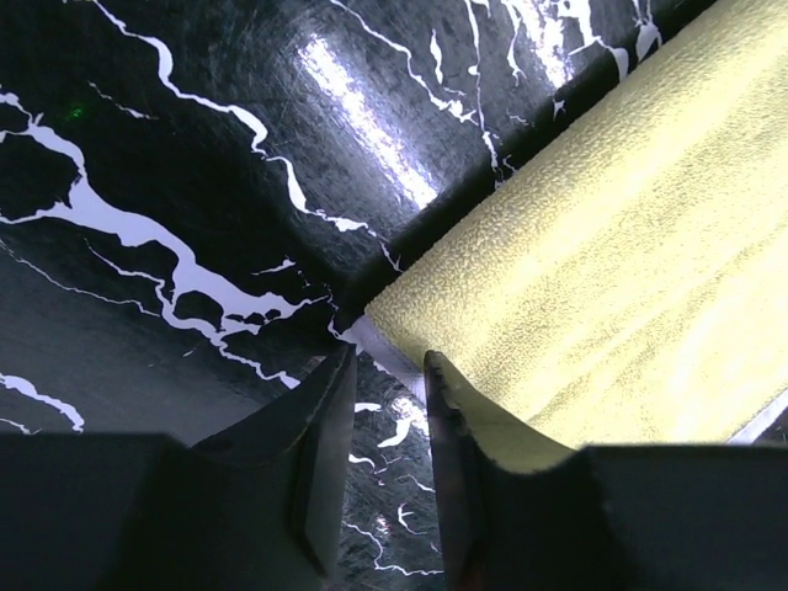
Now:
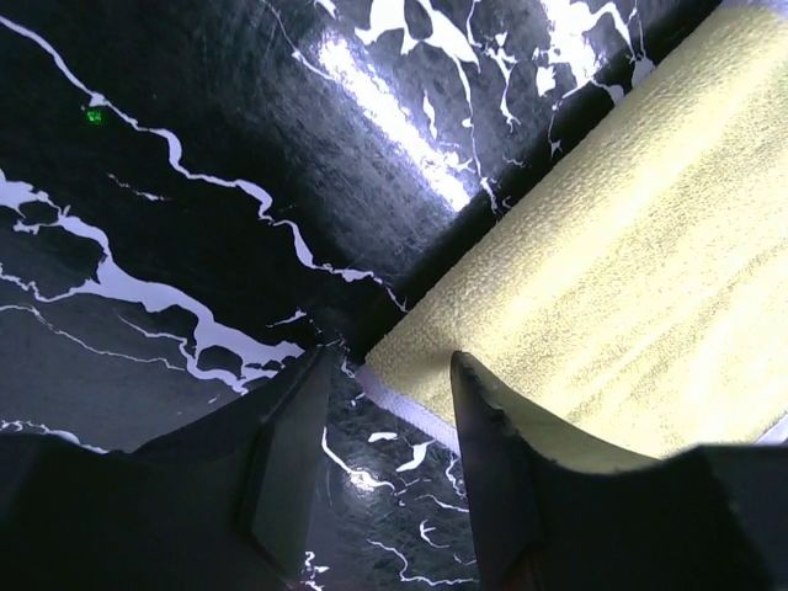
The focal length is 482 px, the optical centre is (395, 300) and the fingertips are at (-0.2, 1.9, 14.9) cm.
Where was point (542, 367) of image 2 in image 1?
[537, 338]
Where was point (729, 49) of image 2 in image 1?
[749, 20]
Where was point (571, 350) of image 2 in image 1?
[567, 323]
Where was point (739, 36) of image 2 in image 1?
[759, 8]
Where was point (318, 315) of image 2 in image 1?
[307, 266]
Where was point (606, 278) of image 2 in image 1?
[607, 251]
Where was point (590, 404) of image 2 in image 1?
[578, 386]
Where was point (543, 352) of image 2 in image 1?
[540, 322]
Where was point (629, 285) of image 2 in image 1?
[628, 261]
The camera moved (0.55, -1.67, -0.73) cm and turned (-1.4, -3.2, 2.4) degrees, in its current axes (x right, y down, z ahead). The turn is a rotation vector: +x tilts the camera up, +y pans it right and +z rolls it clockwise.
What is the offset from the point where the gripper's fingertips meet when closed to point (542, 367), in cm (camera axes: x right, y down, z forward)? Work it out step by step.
Match in image 1: (537, 338)
Lens distortion: small
Without the rotation = (537, 338) rotated by (1.4, 3.2, -2.4) degrees = (568, 320)
Parallax in y = 320 - 367 = -47 px
Pixels from centre = 320 - 300 = 20 px
Depth = (focal length × move down - pixels from centre × move ahead) / parallax = (482 × (-1.67) - 20 × (-0.73)) / (-47) = (-804.94 - (-14.6)) / (-47) = -790.34 / (-47) = 16.8 cm
Right of the camera = (x - centre x) × depth / focal length = (542 - 395) × 16.8 / 482 = 5.1 cm
Down from the camera = (y - centre y) × depth / focal length = (367 - 300) × 16.8 / 482 = 2.3 cm
Offset = (right, down, depth) - fingertips = (5.1, 2.3, 16.8) - (-0.2, 1.9, 14.9) = (5.3, 0.4, 1.9) cm
Would closing now pinch that exact spot? no
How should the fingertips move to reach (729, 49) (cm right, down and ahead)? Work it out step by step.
Match in image 1: (749, 20)
Lens distortion: small
Without the rotation = (749, 20) rotated by (1.4, 3.2, -2.4) degrees = (785, -25)
Parallax in y = -25 - 49 = -74 px
Pixels from centre = -25 - 300 = -325 px
Depth = (focal length × move down - pixels from centre × move ahead) / parallax = (482 × (-1.67) - (-325) × (-0.73)) / (-74) = (-804.94 - 237.25) / (-74) = -1042.19 / (-74) = 14.1 cm
Right of the camera = (x - centre x) × depth / focal length = (729 - 395) × 14.1 / 482 = 9.8 cm
Down from the camera = (y - centre y) × depth / focal length = (49 - 300) × 14.1 / 482 = -7.3 cm
Offset = (right, down, depth) - fingertips = (9.8, -7.3, 14.1) - (-0.2, 1.9, 14.9) = (10.0, -9.2, -0.8) cm
Would closing now pinch that exact spot? no
